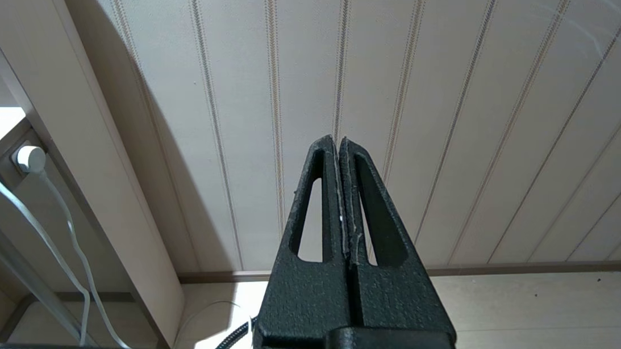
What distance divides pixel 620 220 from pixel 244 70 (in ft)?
2.901

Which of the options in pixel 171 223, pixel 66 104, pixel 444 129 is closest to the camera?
pixel 66 104

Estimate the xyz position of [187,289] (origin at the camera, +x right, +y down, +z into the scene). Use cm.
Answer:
(-37.5, 34.9, 112.3)

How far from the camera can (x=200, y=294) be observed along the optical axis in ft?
3.631

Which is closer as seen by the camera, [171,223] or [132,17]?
[132,17]

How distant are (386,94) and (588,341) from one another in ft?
2.449

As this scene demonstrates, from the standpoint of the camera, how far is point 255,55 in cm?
62.9

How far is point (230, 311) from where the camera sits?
41.51 inches

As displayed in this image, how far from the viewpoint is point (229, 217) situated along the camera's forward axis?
3.084 ft

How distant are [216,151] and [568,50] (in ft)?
2.174

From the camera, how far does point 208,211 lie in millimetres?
930

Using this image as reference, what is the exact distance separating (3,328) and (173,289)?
46.7cm

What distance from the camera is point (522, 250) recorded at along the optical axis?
3.105 ft

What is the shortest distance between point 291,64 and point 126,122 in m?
0.370

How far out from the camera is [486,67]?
2.030 ft

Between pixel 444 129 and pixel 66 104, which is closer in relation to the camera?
pixel 66 104

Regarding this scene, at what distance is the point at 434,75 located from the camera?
0.636m

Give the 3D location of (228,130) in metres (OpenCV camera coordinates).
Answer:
(-0.168, -0.089, 0.746)

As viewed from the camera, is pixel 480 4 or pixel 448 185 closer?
pixel 480 4

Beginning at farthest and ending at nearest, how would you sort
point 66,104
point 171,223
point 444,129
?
point 171,223, point 444,129, point 66,104

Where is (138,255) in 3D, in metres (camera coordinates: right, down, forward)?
(-0.367, 0.172, 0.787)

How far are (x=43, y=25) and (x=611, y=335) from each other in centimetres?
125.0

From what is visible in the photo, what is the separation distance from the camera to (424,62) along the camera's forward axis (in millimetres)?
621
